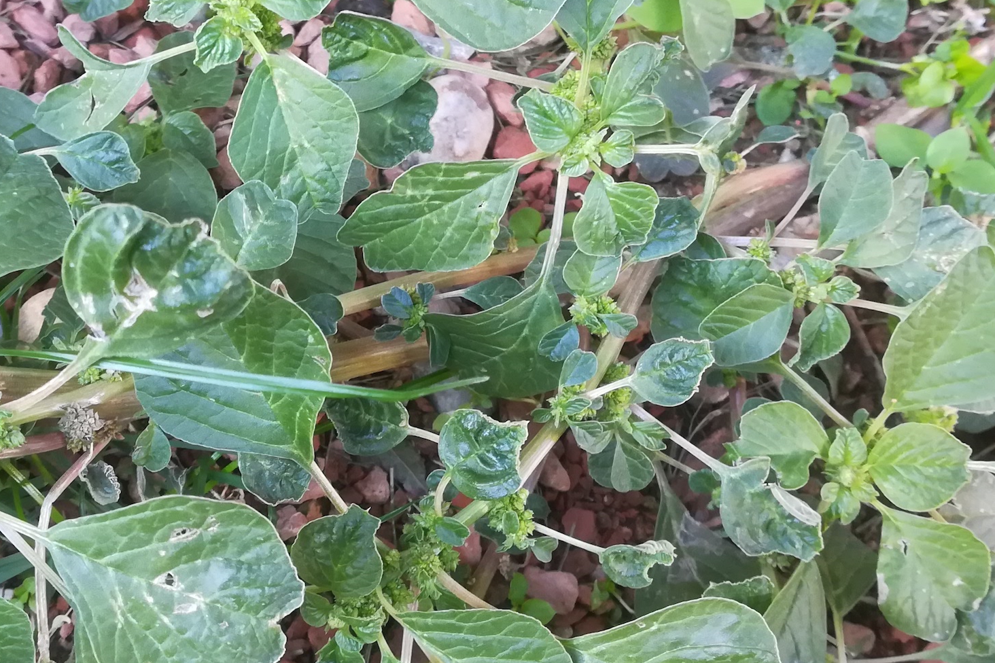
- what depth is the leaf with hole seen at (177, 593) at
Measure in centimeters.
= 21.3
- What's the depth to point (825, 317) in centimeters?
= 26.6
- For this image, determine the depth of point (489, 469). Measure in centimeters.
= 23.4
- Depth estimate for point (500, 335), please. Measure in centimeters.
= 26.1
